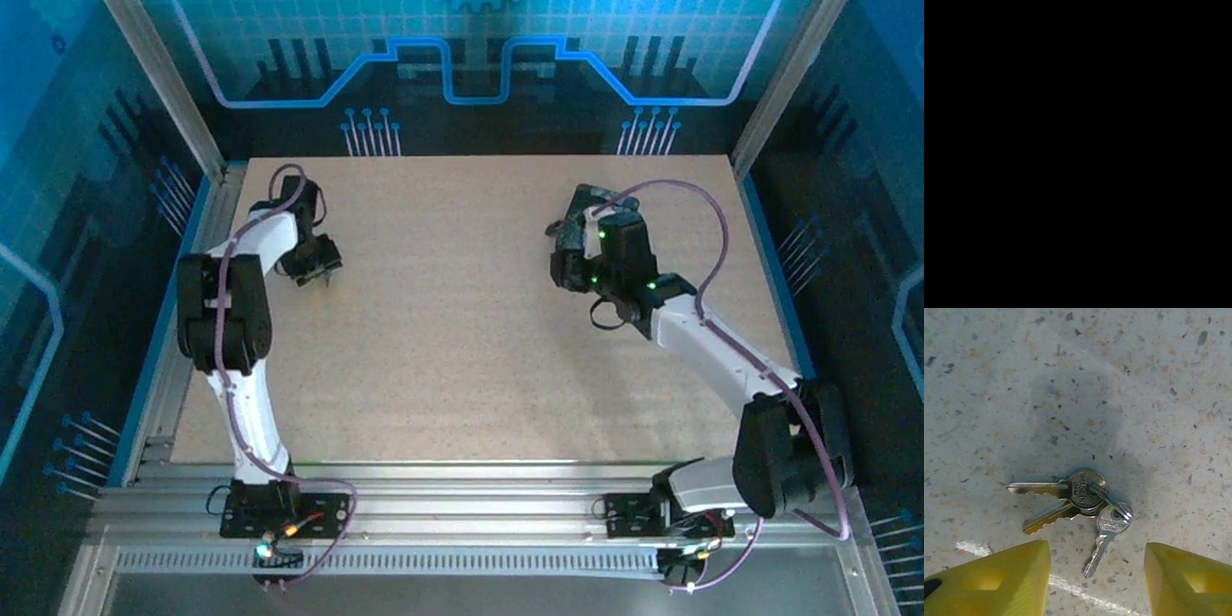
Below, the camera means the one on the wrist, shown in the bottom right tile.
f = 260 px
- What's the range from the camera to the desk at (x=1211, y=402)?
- That's 10.1 cm.
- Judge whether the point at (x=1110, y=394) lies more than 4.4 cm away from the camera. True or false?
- True.
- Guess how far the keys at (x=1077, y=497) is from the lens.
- 10.6 cm, roughly.
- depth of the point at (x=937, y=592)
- Roughly 6.0 cm.
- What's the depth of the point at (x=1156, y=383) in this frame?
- It's 9.8 cm away.
